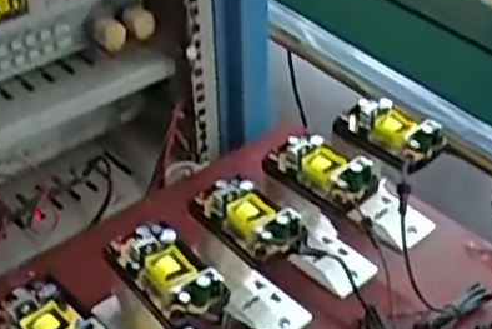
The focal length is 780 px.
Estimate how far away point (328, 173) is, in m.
0.57
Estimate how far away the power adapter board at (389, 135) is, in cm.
62.3
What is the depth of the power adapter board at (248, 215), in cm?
54.7
